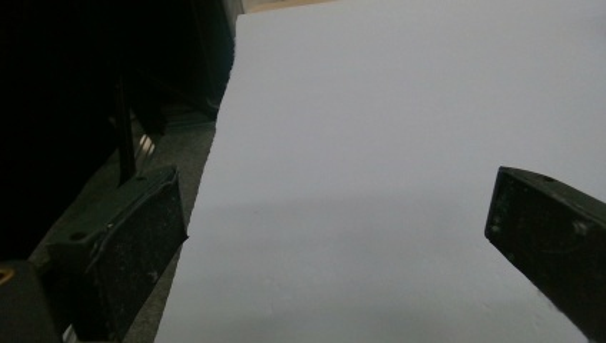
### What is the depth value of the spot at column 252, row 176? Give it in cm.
18.9 centimeters

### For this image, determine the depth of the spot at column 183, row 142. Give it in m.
1.413 meters

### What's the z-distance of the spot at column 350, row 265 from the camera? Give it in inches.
5.6 inches

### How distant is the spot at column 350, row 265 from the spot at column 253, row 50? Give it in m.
0.233 meters

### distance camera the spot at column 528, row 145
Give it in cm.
17.8 centimeters

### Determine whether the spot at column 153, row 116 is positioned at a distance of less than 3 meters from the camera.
Yes

